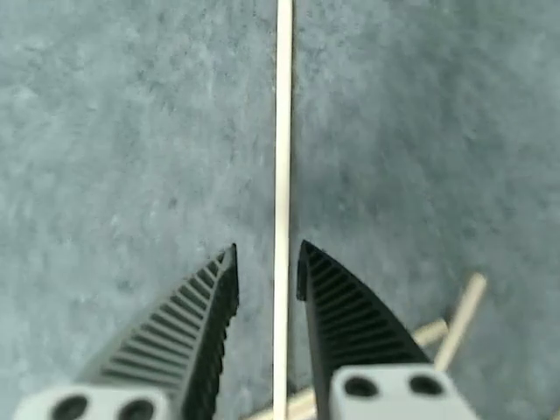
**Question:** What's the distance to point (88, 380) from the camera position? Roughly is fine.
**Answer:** I'd estimate 8 cm.

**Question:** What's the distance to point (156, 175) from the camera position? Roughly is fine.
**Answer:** I'd estimate 16 cm.

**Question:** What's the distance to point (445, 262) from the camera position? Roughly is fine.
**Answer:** I'd estimate 18 cm.

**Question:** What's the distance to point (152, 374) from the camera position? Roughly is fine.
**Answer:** I'd estimate 8 cm.

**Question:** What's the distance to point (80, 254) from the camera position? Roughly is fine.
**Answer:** I'd estimate 17 cm.

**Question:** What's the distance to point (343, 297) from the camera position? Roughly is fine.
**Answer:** I'd estimate 10 cm.

